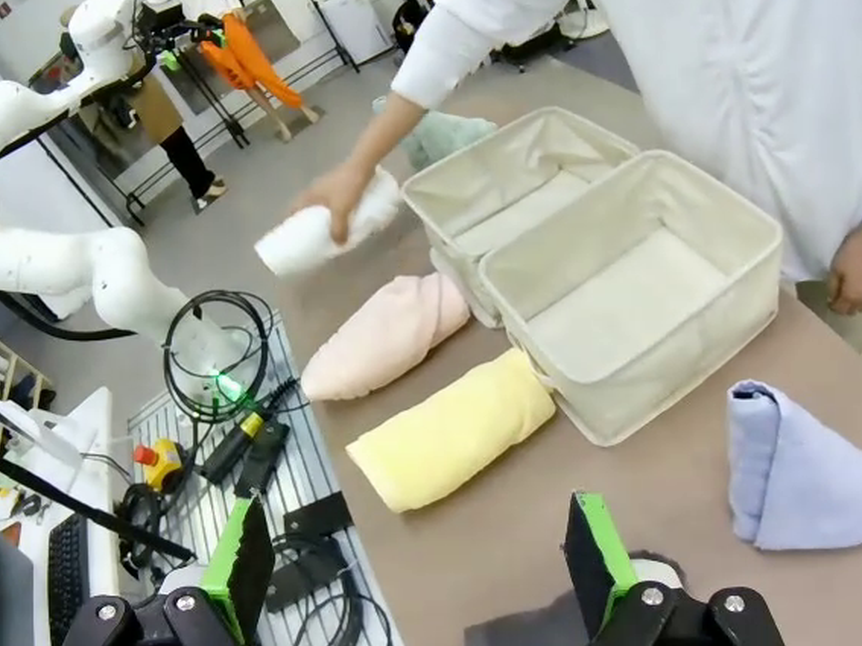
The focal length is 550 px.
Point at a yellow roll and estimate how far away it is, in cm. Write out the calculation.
Pixel: (434, 446)
Edge pixels: (372, 484), (540, 383)
Apparent size = √((540 − 372)² + (484 − 383)²) = 196 px
Real size ≈ 20.9 cm
Distance from the camera = focal length × real size / apparent size = 550 × 20.9 / 196 = 58.6 cm
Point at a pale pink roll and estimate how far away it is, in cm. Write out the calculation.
Pixel: (414, 313)
Edge pixels: (315, 400), (451, 280)
Apparent size = √((451 − 315)² + (400 − 280)²) = 181 px
Real size ≈ 23.6 cm
Distance from the camera = focal length × real size / apparent size = 550 × 23.6 / 181 = 71.7 cm
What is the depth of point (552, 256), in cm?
65.4
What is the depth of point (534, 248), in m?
0.63
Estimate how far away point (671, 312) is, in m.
0.62
